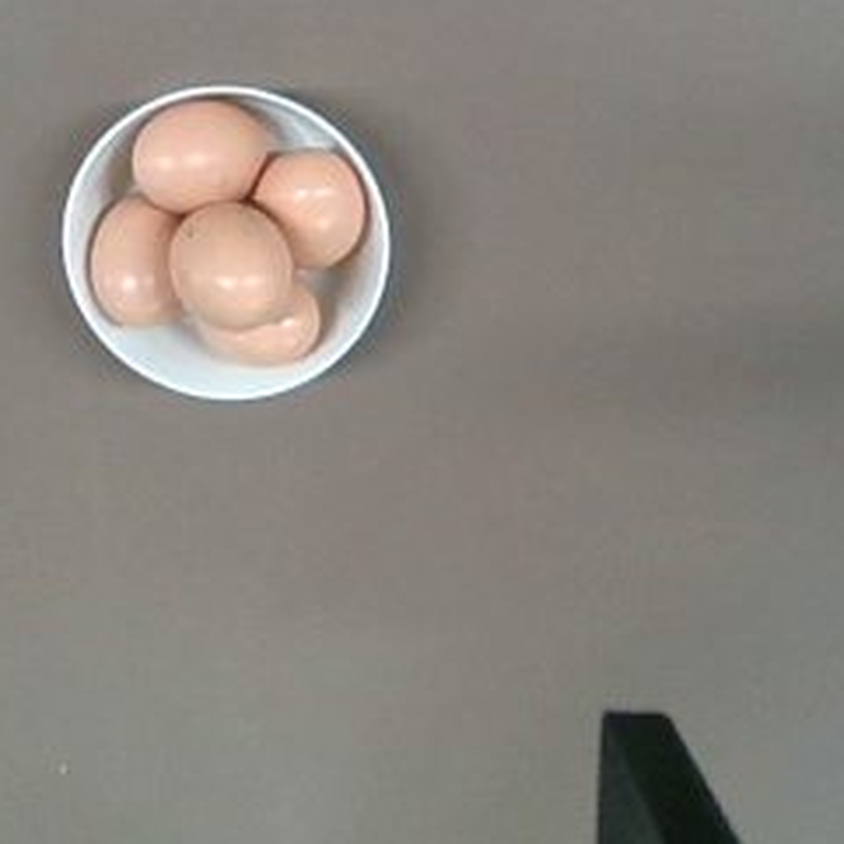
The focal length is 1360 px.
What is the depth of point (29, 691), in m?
0.606
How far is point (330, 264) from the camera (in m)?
0.507
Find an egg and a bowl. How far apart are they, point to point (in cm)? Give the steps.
Egg: pixel (197, 155), depth ≈ 47.9 cm
Bowl: pixel (166, 355), depth ≈ 51.3 cm
Offset in the image plane ≈ 7.4 cm
Depth offset = 51.3 - 47.9 = 3.4 cm
Straight-line distance = √(offset in the image plane² + depth offset²) = √(7.4² + 3.4²) = 8.1 cm
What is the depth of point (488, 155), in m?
0.529
